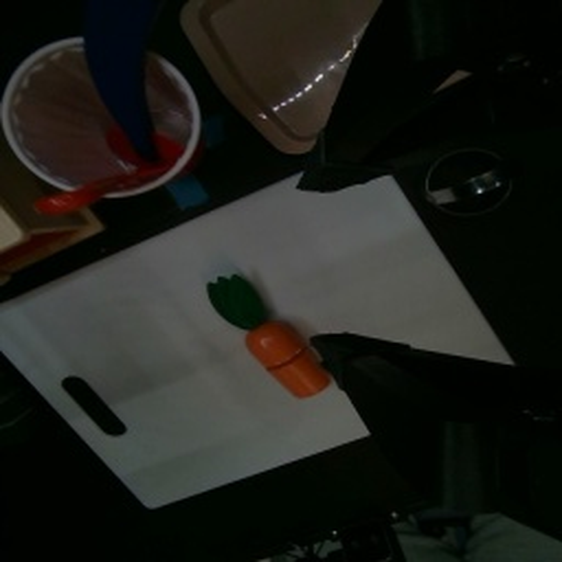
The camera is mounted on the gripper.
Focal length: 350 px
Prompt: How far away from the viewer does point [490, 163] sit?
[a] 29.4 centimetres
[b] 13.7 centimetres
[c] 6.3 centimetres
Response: a

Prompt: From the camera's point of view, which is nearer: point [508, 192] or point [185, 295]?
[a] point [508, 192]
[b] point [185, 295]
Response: a

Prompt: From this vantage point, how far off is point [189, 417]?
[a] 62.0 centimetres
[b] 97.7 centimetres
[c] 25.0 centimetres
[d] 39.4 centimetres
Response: d

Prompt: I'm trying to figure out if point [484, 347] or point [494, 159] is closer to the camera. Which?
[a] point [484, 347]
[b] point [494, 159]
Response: b

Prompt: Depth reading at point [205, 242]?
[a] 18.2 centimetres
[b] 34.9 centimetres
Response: b

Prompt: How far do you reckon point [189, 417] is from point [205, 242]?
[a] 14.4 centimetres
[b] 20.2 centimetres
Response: b

